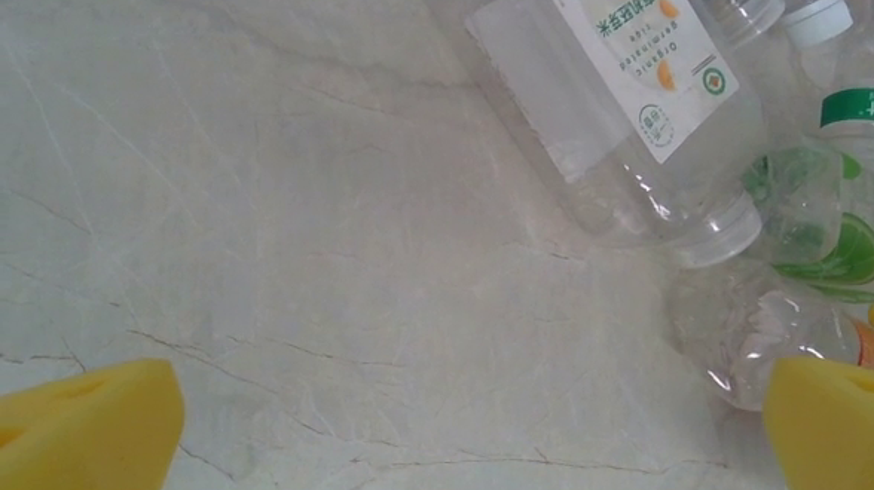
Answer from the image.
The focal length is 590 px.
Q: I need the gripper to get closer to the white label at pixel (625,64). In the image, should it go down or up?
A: Up.
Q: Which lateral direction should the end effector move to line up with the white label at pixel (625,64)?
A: Right.
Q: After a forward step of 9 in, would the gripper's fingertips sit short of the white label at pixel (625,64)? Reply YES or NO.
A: NO.
